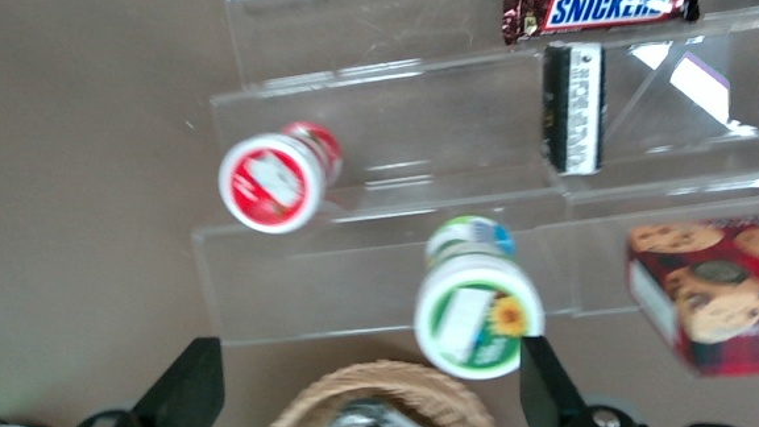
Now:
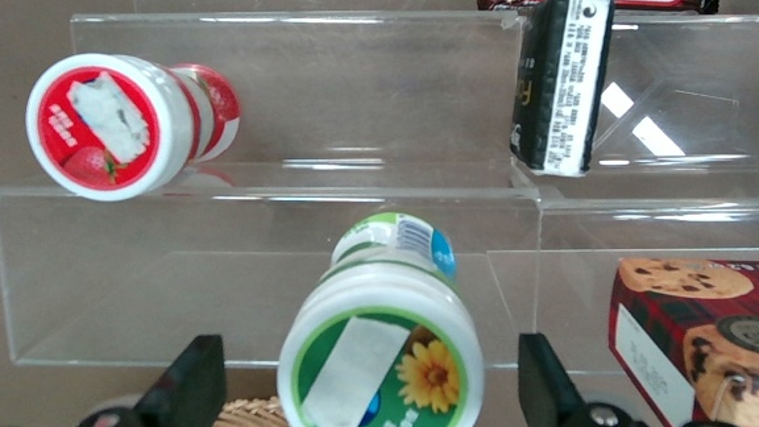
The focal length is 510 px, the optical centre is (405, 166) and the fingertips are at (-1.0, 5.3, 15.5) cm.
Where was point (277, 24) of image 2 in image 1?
[358, 85]
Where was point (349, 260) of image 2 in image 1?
[446, 254]
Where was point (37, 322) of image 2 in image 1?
[235, 315]
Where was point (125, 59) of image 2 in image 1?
[277, 139]
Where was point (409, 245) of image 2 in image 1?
[481, 239]
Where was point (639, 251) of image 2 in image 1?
[648, 215]
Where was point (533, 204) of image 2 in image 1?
[562, 198]
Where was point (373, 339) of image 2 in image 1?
[470, 300]
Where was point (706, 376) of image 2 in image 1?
[678, 301]
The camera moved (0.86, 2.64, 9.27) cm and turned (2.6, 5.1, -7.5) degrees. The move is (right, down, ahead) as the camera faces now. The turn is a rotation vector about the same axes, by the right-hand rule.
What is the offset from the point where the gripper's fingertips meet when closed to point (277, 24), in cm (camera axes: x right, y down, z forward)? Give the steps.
Same point in image 1: (358, 85)
Lens distortion: small
Corrected for the turn = (358, 85) rotated by (-2.6, -5.1, 7.5) degrees = (322, 99)
Parallax in y = 99 − 24 = 75 px
Pixels from centre = 99 − 166 = -67 px
Depth = (focal length × move down − pixels from centre × move ahead) ÷ parallax = (510 × 2.64 − (-67) × 9.27) ÷ 75 = (1346.4 − (-621.09)) ÷ 75 = 1967.49 ÷ 75 = 26.2 cm
Right of the camera = (x − centre x) × depth ÷ focal length = (277 − 405) × 26.2 ÷ 510 = -6.6 cm
Down from the camera = (y − centre y) × depth ÷ focal length = (24 − 166) × 26.2 ÷ 510 = -7.3 cm
From the fingertips = (right, down, depth) − fingertips = (-6.6, -7.3, 26.2) − (-1.0, 5.3, 15.5) = (-5.6, -12.6, 10.7) cm
Between the fingers? no
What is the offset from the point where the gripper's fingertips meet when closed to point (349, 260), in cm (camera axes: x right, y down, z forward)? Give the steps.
Same point in image 1: (446, 254)
Lens distortion: small
Corrected for the turn = (446, 254) rotated by (-2.6, -5.1, 7.5) degrees = (387, 279)
Parallax in x = 387 − 349 = 38 px
Pixels from centre = 387 − 405 = -18 px
Depth = (focal length × move right − pixels from centre × move ahead) ÷ parallax = (510 × 0.86 − (-18) × 9.27) ÷ 38 = (438.6 − (-166.86)) ÷ 38 = 605.46 ÷ 38 = 15.9 cm
Right of the camera = (x − centre x) × depth ÷ focal length = (349 − 405) × 15.9 ÷ 510 = -1.7 cm
Down from the camera = (y − centre y) × depth ÷ focal length = (260 − 166) × 15.9 ÷ 510 = 2.9 cm
From the fingertips = (right, down, depth) − fingertips = (-1.7, 2.9, 15.9) − (-1.0, 5.3, 15.5) = (-0.7, -2.4, 0.4) cm
Between the fingers? no
